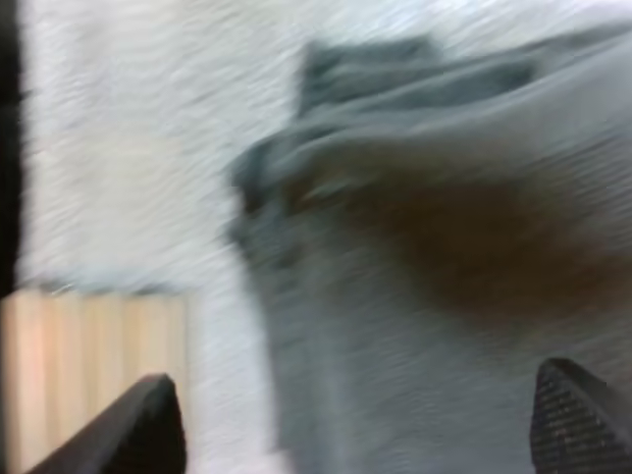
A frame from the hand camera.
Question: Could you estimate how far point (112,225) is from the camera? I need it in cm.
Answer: Approx. 25.3 centimeters

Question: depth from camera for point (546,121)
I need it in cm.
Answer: Approx. 18.9 centimeters

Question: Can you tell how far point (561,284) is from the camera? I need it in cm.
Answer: Approx. 19.6 centimeters

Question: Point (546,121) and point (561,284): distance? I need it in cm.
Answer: Approx. 5.1 centimeters

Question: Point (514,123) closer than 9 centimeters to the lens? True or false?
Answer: False

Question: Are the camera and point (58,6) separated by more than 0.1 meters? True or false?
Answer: True

